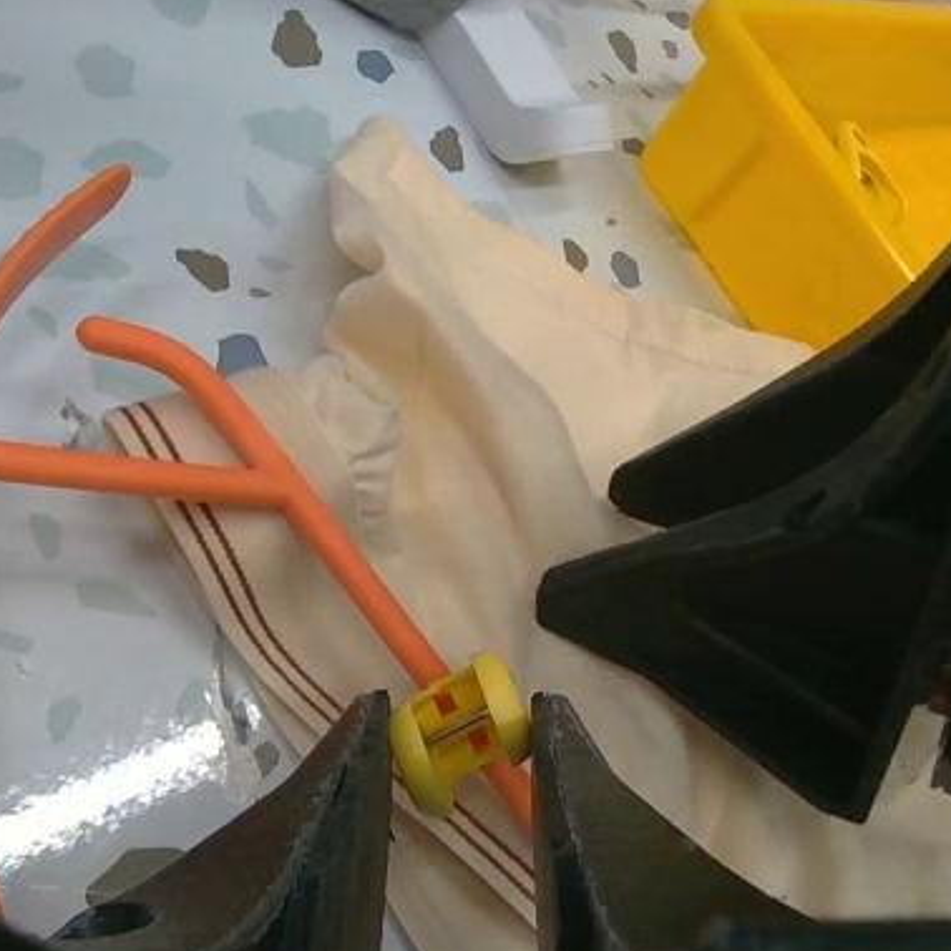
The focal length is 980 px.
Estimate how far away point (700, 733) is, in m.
0.22
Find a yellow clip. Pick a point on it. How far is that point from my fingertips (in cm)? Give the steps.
Where the fingertips would meet: at (470, 713), depth ≈ 14.8 cm
Yellow clip: at (466, 720), depth ≈ 14.5 cm
Forward = object depth - fingertip depth = 14.5 - 14.8 = -0.3 cm
Right of the fingertips ≈ 0.0 cm
Down from the fingertips ≈ 0.1 cm
Straight-line distance = √(forward² + right² + down²) = √((-0.3)² + 0.0² + 0.1²) = 0.3 cm
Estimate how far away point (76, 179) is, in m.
0.22
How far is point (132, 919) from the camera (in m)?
0.07
